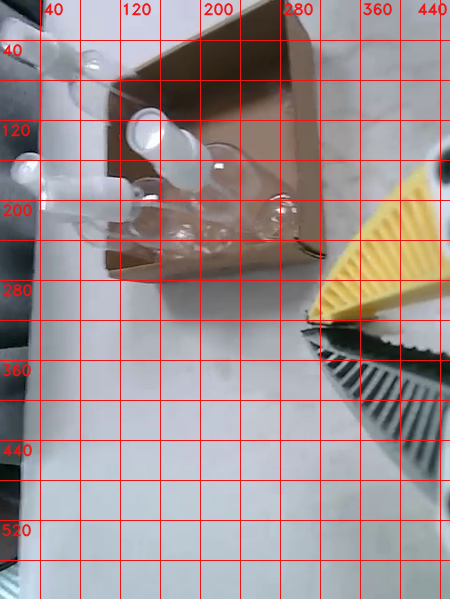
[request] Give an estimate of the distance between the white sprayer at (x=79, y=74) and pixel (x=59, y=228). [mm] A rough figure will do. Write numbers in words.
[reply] one hundred seventy-nine millimetres
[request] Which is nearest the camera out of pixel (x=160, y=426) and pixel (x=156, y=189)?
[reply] pixel (x=156, y=189)
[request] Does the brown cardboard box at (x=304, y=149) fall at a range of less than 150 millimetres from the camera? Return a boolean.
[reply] false
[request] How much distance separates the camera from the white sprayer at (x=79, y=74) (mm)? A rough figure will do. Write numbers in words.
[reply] two hundred seventy-two millimetres
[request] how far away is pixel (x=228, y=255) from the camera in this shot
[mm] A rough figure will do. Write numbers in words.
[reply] two hundred forty-three millimetres
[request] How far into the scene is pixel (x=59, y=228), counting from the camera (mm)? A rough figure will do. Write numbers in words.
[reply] four hundred eighteen millimetres
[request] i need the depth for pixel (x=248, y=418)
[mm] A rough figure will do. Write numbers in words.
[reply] two hundred eighty-seven millimetres
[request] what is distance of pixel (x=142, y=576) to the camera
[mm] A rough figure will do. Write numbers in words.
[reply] three hundred twenty-four millimetres
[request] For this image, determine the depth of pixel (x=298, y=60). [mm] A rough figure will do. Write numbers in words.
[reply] two hundred fifty-seven millimetres
